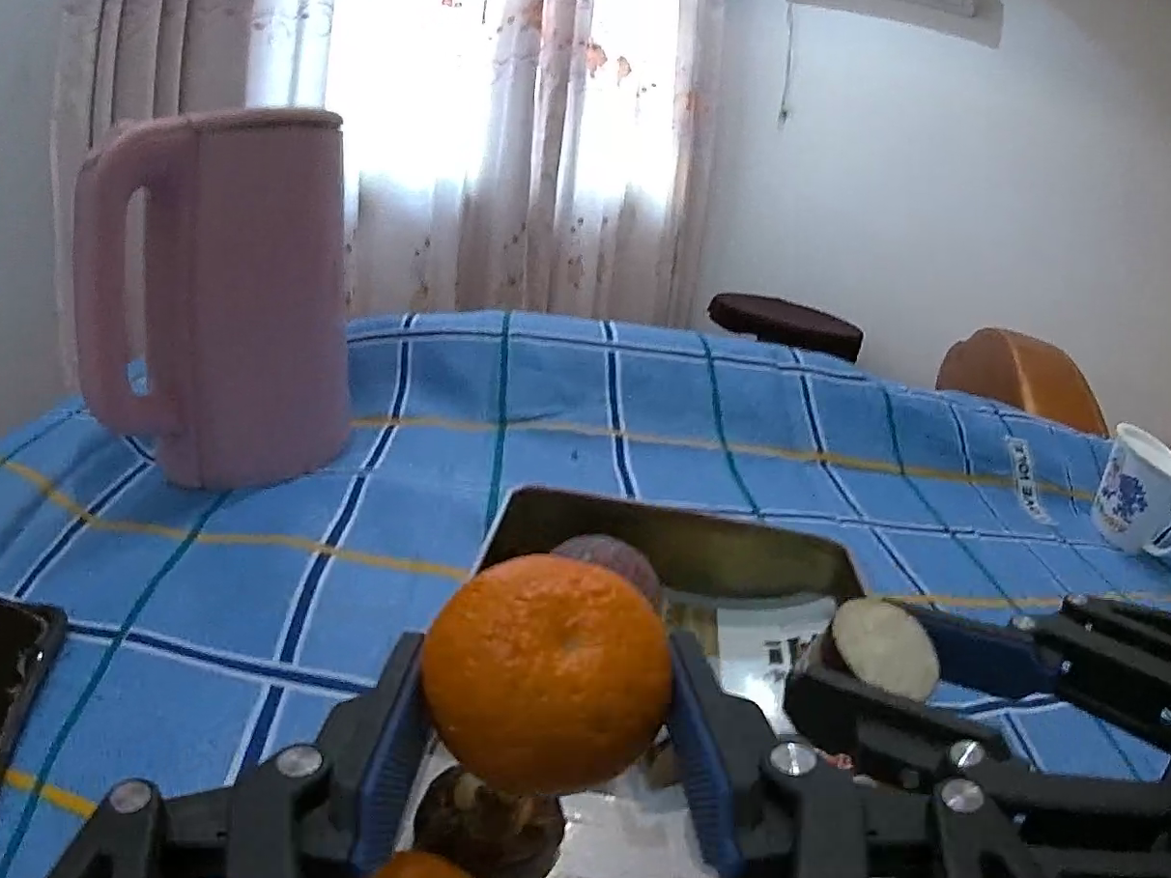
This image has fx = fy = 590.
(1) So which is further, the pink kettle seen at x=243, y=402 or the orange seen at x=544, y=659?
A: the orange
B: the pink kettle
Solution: B: the pink kettle
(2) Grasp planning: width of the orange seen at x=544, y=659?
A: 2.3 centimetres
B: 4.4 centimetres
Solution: B: 4.4 centimetres
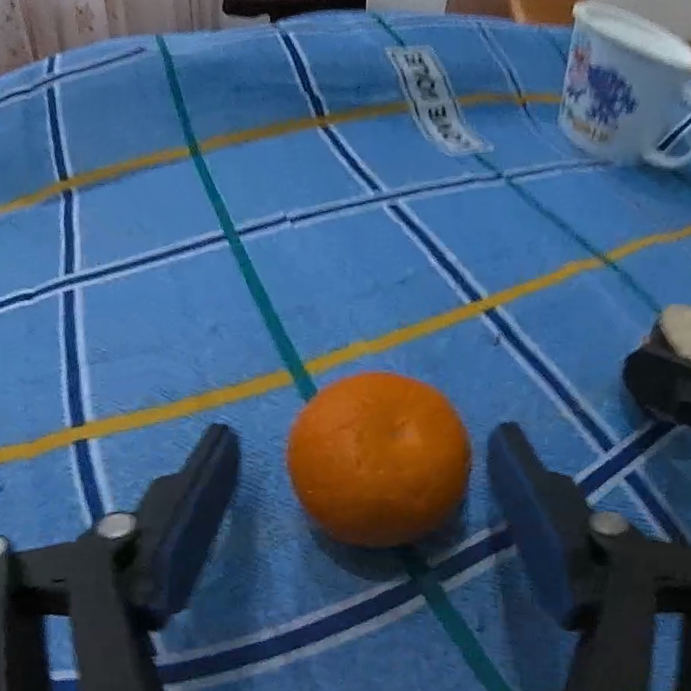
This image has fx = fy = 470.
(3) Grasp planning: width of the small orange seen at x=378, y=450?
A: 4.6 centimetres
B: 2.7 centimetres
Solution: A: 4.6 centimetres
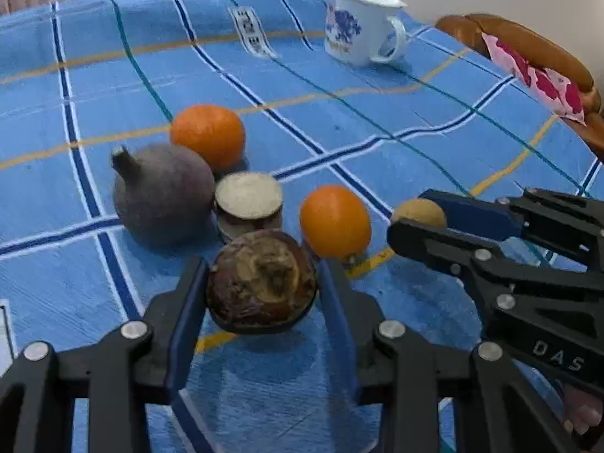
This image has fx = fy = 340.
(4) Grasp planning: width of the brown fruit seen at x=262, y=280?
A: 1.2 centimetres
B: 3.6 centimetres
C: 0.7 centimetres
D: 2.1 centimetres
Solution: B: 3.6 centimetres
